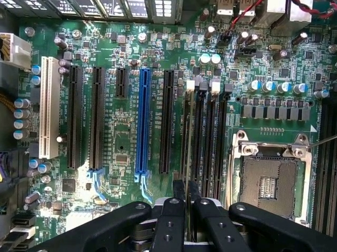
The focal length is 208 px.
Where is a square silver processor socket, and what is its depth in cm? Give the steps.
Pixel: (269, 184)
Edge pixels: (227, 173), (310, 179)
Size in the image = √((310 − 227)² + (179 − 173)²) = 83 px
Actual size ≈ 7.7 cm
Distance = focal length × actual size ÷ size in the image = 208 × 7.7 ÷ 83 = 19.3 cm
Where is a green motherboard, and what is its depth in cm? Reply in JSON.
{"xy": [122, 136], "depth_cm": 18.5}
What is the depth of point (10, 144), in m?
0.181
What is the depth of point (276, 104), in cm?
18.4
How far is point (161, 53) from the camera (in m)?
0.182
